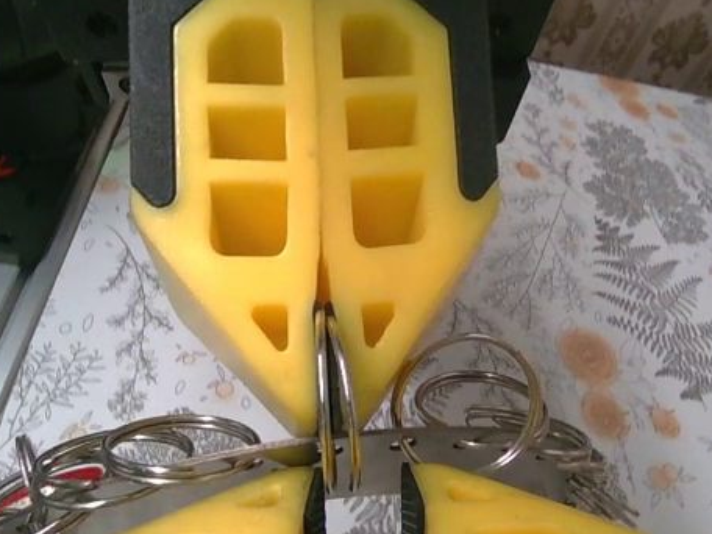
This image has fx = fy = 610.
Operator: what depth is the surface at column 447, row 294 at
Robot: Maybe 8.7 cm.
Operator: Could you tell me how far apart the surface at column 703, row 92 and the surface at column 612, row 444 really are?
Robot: 57.8 cm or so.
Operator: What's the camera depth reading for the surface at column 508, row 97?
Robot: I'd say 13.8 cm.
